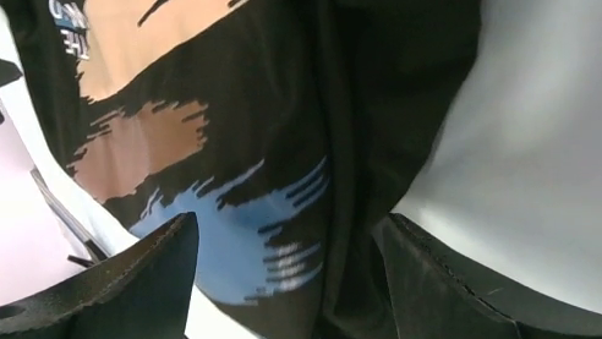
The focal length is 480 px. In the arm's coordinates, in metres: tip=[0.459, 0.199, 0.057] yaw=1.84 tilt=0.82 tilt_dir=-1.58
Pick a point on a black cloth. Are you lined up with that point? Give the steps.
Black cloth: at (233, 49)
Going straight down, the gripper lands at: (290, 216)
Offset right in the image ~ -0.022 m
Offset up in the image ~ 0.049 m
Image right, in the arm's axes = (cos(yaw), sin(yaw)) = (cos(1.84), sin(1.84)) = (-0.266, 0.964)
Image up, in the arm's axes = (-sin(yaw), cos(yaw)) = (-0.964, -0.266)
Move = offset right * image right + offset up * image up = -0.022 * (-0.266, 0.964) + 0.049 * (-0.964, -0.266) = (-0.041, -0.034) m
Goal = tip + move = (0.459, 0.199) + (-0.041, -0.034) = (0.418, 0.165) m
Length of the move = sqrt((-0.041)**2 + (-0.034)**2) = 0.053 m
Lined up (within 0.02 m)? 0.053 >= 0.02, so no
